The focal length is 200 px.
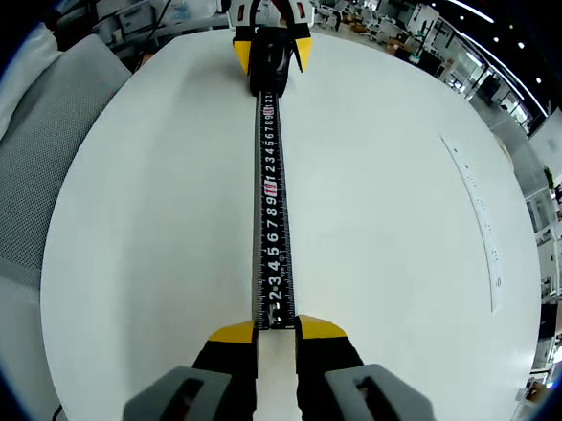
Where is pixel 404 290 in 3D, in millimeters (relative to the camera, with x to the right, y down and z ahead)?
(111, 70, 147)

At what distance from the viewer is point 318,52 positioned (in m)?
0.335

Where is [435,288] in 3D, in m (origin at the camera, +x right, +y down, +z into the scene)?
(0.156, 0.075, 0.150)

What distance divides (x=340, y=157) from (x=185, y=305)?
19.4 centimetres

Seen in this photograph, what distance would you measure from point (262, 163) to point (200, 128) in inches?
3.62

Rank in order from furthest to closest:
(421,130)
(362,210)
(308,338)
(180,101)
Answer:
(421,130) > (180,101) > (362,210) > (308,338)

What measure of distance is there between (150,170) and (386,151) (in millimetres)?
259

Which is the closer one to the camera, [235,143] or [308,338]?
[308,338]

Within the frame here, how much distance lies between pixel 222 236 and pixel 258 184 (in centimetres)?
5.0

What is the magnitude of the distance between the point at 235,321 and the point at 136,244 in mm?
104

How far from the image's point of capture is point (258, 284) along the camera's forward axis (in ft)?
0.393

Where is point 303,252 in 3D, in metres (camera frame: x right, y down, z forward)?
(0.017, 0.032, 0.153)

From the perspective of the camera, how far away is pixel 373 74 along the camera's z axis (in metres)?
0.323

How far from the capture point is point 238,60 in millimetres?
279

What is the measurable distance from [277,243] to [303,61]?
0.727ft

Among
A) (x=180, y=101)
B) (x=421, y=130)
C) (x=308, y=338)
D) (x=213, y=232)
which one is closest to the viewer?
(x=308, y=338)

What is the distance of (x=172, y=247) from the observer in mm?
142

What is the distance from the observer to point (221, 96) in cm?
22.5

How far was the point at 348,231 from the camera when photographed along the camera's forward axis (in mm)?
164

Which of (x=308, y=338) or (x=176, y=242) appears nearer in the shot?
(x=308, y=338)

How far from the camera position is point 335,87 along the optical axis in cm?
26.3

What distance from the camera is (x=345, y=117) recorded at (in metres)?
0.230
